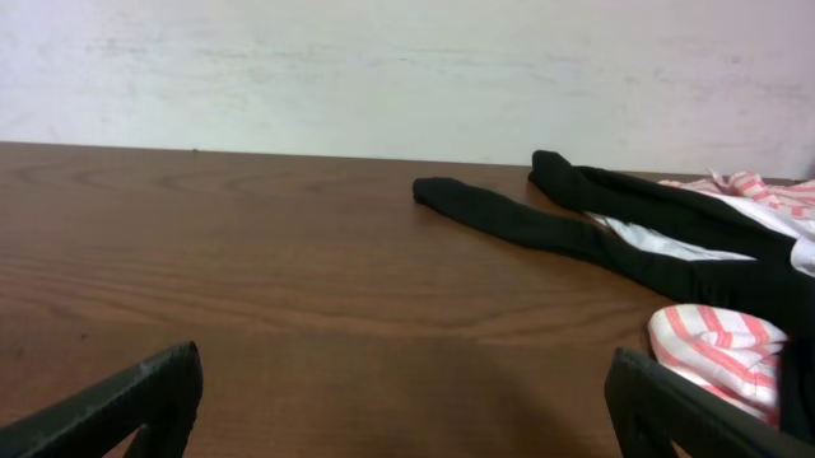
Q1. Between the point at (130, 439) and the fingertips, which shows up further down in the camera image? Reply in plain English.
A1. In the camera image, the point at (130, 439) appears further down.

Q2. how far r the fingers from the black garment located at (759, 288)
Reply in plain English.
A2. The black garment located at (759, 288) sits 35.4 centimeters from the gripper's fingertips.

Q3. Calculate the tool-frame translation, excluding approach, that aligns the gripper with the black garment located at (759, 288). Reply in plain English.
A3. To line the gripper up with the black garment located at (759, 288) in its own frame, it should move 27.4 centimeters to the right and 10.3 centimeters down.

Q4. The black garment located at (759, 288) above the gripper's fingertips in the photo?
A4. Yes.

